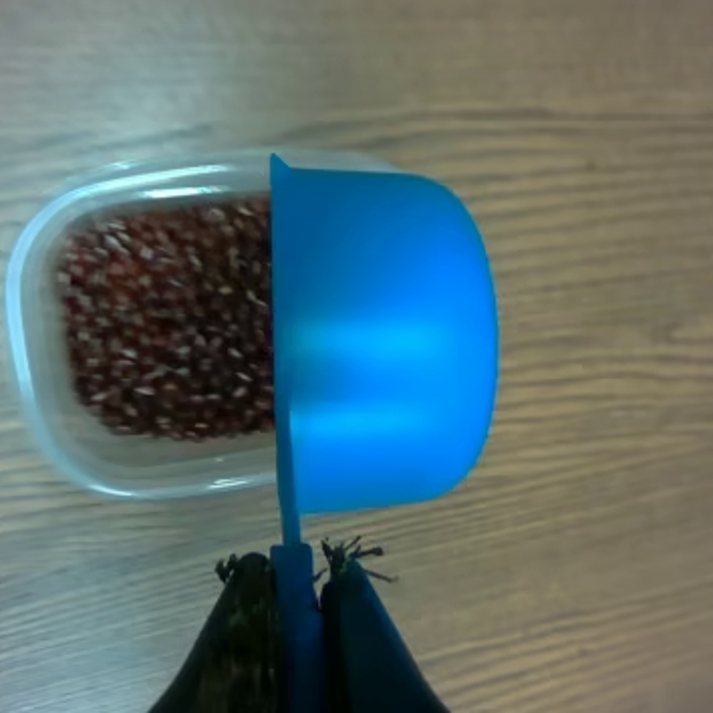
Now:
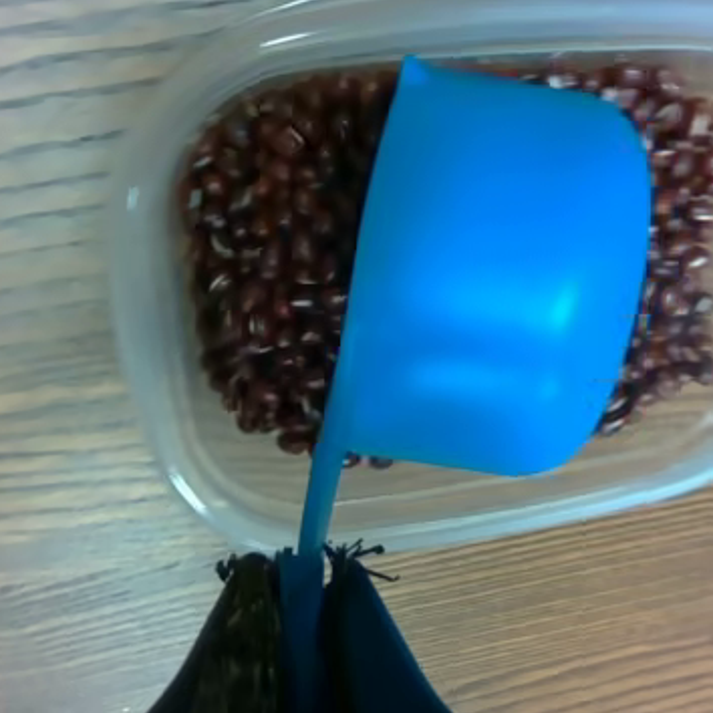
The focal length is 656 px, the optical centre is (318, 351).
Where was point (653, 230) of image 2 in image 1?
hidden
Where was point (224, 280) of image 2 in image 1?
[83, 330]
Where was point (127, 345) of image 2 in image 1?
[30, 392]
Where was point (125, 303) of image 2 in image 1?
[28, 361]
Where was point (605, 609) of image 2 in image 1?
[425, 607]
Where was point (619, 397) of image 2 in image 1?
hidden
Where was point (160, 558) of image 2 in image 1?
[55, 563]
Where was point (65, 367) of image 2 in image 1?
out of view
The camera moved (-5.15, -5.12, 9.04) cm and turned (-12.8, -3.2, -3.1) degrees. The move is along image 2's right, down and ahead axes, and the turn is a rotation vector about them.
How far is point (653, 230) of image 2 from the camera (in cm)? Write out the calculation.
In image 1: hidden, so can't triangulate
Estimated depth: about 16.6 cm
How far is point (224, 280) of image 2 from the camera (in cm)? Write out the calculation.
In image 1: (83, 330)
Lens distortion: small
Without the rotation = (83, 330) rotated by (12.8, 3.2, 3.1) degrees = (122, 169)
Parallax in y = 169 - 280 = -111 px
Pixels from centre = 169 - 351 = -182 px
Depth = (focal length * move down - pixels from centre * move ahead) / parallax = (656 * (-5.12) - (-182) * 9.04) / (-111) = (-3358.72 - (-1645.28)) / (-111) = -1713.44 / (-111) = 15.4 cm
